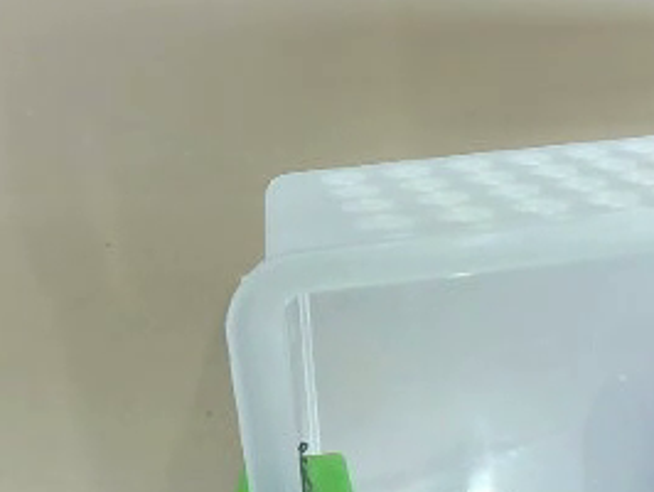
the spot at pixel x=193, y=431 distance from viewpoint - 23.2 centimeters
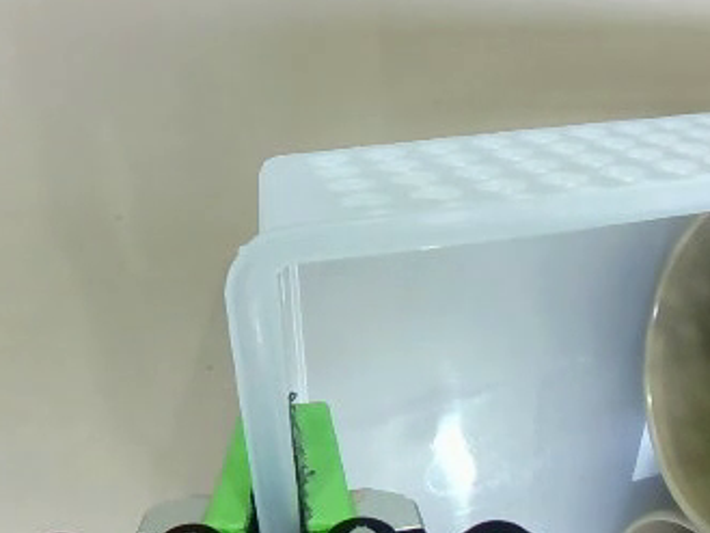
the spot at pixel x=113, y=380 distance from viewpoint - 23.1 centimeters
